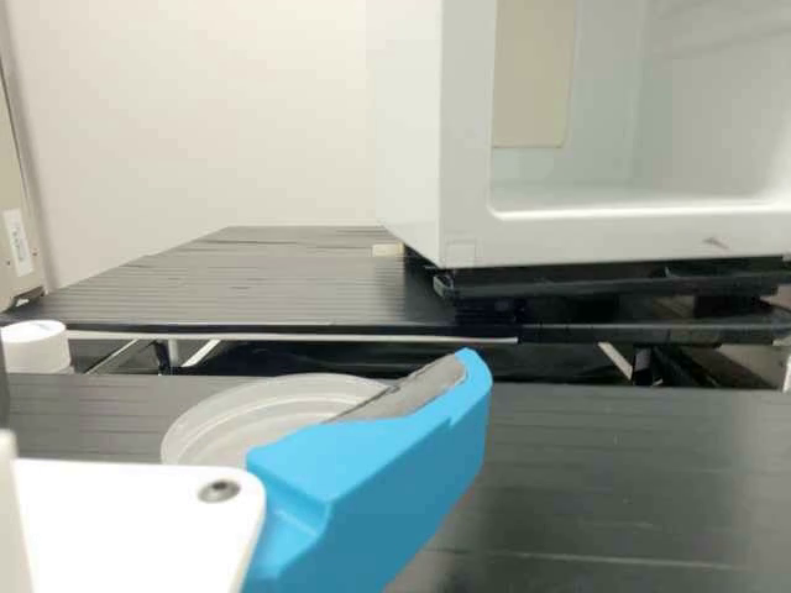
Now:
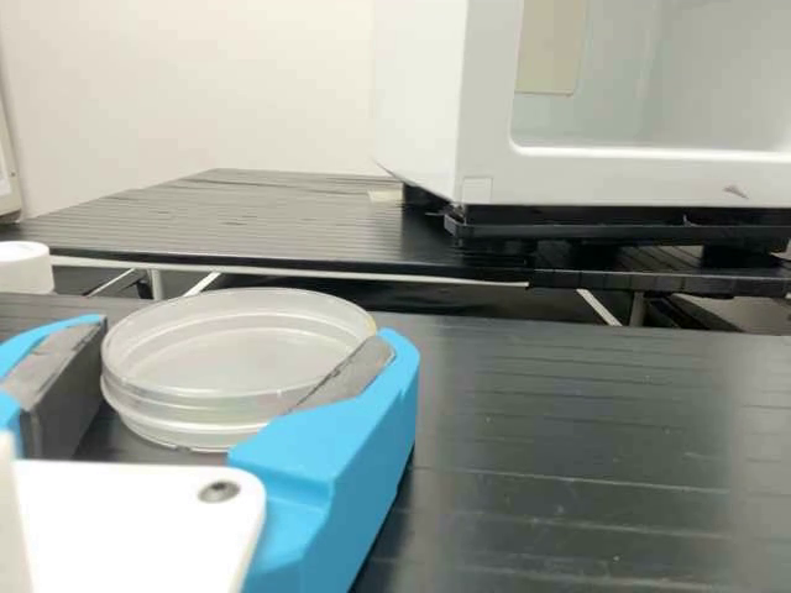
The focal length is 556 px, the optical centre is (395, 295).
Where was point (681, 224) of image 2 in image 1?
[664, 276]
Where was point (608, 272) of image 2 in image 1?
[594, 325]
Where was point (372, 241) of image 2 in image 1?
[372, 301]
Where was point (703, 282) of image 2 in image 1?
[689, 332]
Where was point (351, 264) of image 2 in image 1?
[349, 327]
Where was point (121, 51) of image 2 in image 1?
[140, 121]
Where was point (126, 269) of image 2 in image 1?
[139, 340]
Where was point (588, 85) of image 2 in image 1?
[577, 138]
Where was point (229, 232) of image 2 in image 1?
[236, 298]
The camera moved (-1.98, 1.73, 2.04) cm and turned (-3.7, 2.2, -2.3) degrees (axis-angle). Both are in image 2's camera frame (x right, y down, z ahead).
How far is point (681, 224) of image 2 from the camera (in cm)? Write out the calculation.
Same point in image 1: (664, 276)
Lens distortion: small
Without the rotation = (664, 276) rotated by (3.7, -2.2, 2.3) degrees = (640, 251)
Shift in x = 640 − 681 = -41 px
Pixels from centre = 640 − 395 = 245 px
Depth = (focal length × move right − pixels from centre × move ahead) / shift = (556 × (-1.98) − 245 × 2.04) / (-41) = (-1100.88 − 499.8) / (-41) = -1600.68 / (-41) = 39.0 cm
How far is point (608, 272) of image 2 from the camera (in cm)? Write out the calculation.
Same point in image 1: (594, 325)
Lens distortion: small
Without the rotation = (594, 325) rotated by (3.7, -2.2, 2.3) degrees = (569, 296)
Shift in x = 569 − 608 = -39 px
Pixels from centre = 569 − 395 = 174 px
Depth = (focal length × move right − pixels from centre × move ahead) / shift = (556 × (-1.98) − 174 × 2.04) / (-39) = (-1100.88 − 354.96) / (-39) = -1455.84 / (-39) = 37.3 cm
